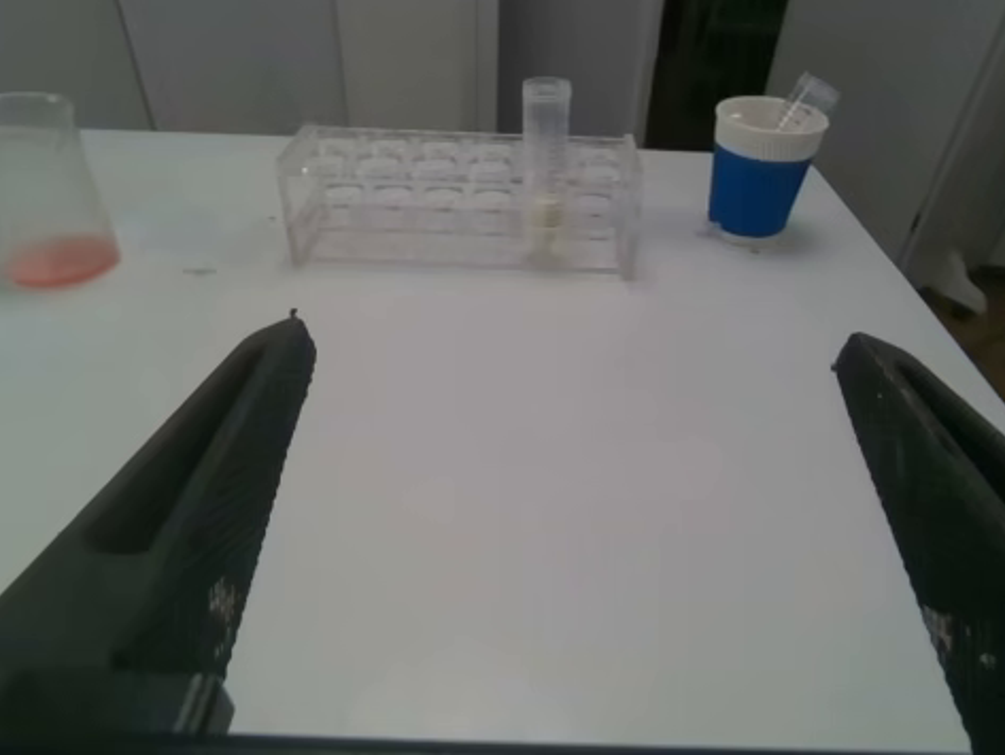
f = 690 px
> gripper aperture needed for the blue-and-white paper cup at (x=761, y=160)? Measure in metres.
Roughly 0.063 metres.
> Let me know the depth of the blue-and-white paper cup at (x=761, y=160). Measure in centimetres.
Roughly 47.6 centimetres.
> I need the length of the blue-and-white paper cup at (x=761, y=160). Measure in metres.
Roughly 0.101 metres.
